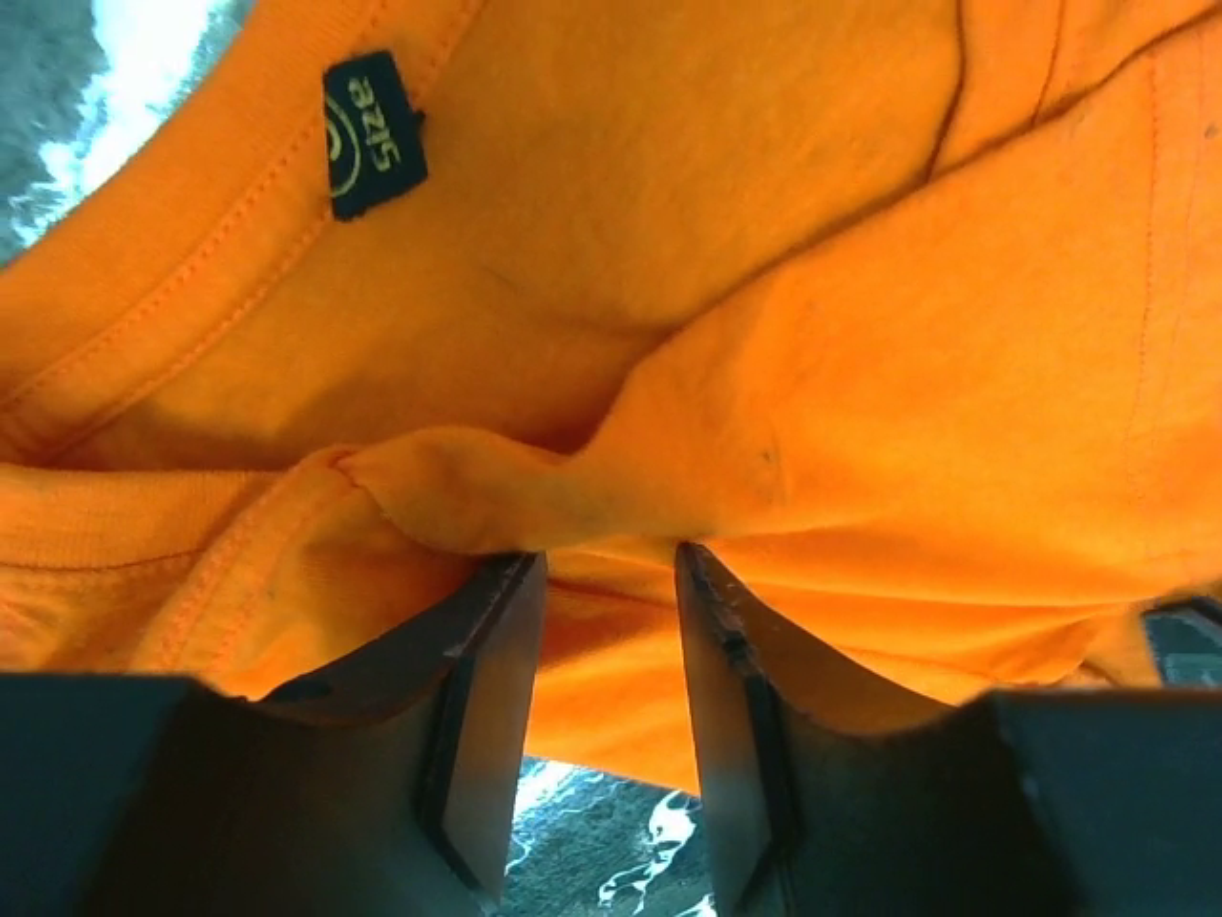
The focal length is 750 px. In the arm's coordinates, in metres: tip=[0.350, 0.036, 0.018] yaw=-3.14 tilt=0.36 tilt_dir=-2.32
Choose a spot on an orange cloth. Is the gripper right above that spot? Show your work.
Orange cloth: pixel (833, 295)
Going straight down, the gripper lands at: (603, 560)
Error right in the image ≈ 0.042 m
Error up in the image ≈ 0.051 m
Image right, in the arm's axes = (cos(yaw), sin(yaw)) = (cos(-3.14), sin(-3.14)) = (-1.000, -0.002)
Image up, in the arm's axes = (-sin(yaw), cos(yaw)) = (0.002, -1.000)
Move = error right × image right + error up × image up = 0.042 × (-1.000, -0.002) + 0.051 × (0.002, -1.000) = (-0.042, -0.051) m
Goal = tip + move = (0.350, 0.036) + (-0.042, -0.051) = (0.308, -0.015) m
Length of the move = √((-0.042)² + (-0.051)²) = 0.066 m
Lined up (within 0.02 m)? 0.066 ≥ 0.02, so no
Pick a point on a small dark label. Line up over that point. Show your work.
Small dark label: pixel (375, 153)
Going straight down, the gripper lands at: (603, 560)
Error right in the image ≈ -0.033 m
Error up in the image ≈ 0.078 m
Image right, in the arm's axes = (cos(yaw), sin(yaw)) = (cos(-3.14), sin(-3.14)) = (-1.000, -0.002)
Image up, in the arm's axes = (-sin(yaw), cos(yaw)) = (0.002, -1.000)
Move = error right × image right + error up × image up = -0.033 × (-1.000, -0.002) + 0.078 × (0.002, -1.000) = (0.033, -0.078) m
Goal = tip + move = (0.350, 0.036) + (0.033, -0.078) = (0.383, -0.042) m
Length of the move = √(0.033² + (-0.078)²) = 0.085 m
Lined up to begin with (within 0.02 m)? 0.085 ≥ 0.02, so no
